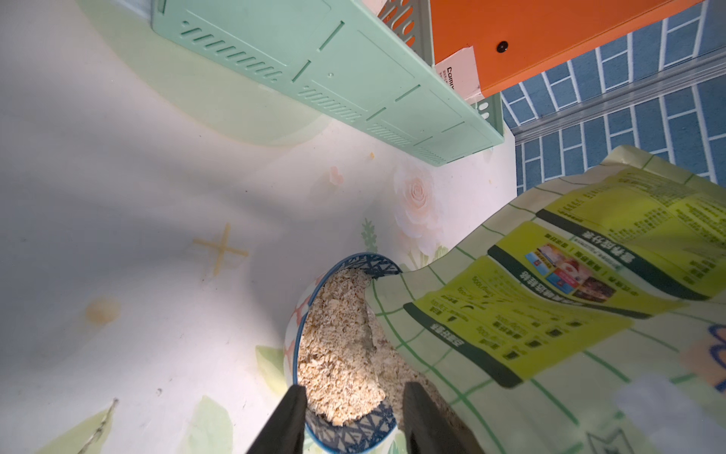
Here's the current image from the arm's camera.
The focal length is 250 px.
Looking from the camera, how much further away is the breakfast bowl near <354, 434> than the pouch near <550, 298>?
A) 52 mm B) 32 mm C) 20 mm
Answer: A) 52 mm
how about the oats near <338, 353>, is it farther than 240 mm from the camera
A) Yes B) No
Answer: B) No
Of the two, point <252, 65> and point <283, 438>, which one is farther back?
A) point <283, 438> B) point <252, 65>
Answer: B) point <252, 65>
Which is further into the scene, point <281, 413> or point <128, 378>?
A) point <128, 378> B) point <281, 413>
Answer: A) point <128, 378>
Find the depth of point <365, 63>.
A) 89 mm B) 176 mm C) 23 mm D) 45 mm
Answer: B) 176 mm
